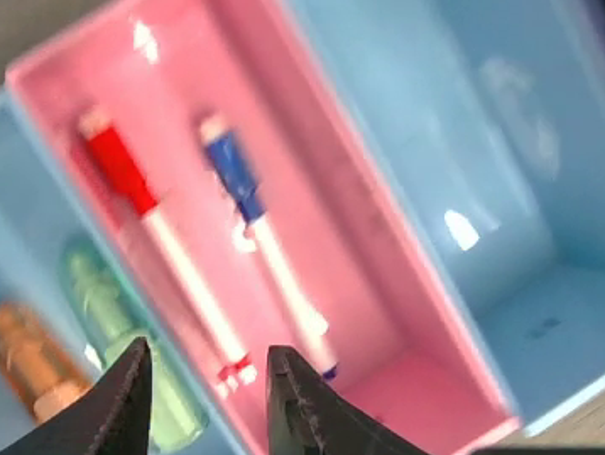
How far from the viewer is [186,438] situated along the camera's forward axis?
242 millimetres

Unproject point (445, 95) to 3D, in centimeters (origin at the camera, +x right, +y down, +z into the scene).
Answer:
(5.5, -5.1, 26.9)

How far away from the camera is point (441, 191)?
0.894 feet

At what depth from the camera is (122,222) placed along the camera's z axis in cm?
23.7

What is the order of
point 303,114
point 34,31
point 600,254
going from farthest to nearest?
1. point 600,254
2. point 34,31
3. point 303,114

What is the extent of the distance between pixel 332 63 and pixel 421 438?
0.14 meters

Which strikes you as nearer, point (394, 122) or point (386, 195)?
point (386, 195)

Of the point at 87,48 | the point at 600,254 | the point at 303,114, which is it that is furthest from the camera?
the point at 600,254

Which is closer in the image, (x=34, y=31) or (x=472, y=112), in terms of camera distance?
(x=34, y=31)

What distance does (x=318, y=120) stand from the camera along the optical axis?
0.20 metres

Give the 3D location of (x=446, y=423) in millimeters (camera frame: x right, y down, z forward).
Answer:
(47, 64, 219)

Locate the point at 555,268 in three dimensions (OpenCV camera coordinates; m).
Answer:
(0.103, 0.017, 0.283)

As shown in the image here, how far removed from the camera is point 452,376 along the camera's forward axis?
236mm

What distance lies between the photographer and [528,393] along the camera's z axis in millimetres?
223

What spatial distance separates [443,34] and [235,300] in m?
0.13

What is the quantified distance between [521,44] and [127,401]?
182 mm

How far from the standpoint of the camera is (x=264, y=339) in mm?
261

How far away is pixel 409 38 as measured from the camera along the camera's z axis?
26.3 cm

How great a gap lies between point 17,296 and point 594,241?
0.21 metres

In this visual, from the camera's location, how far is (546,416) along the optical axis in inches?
8.21

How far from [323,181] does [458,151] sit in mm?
61

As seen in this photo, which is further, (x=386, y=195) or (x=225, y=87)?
(x=225, y=87)

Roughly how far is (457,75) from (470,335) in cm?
11.2
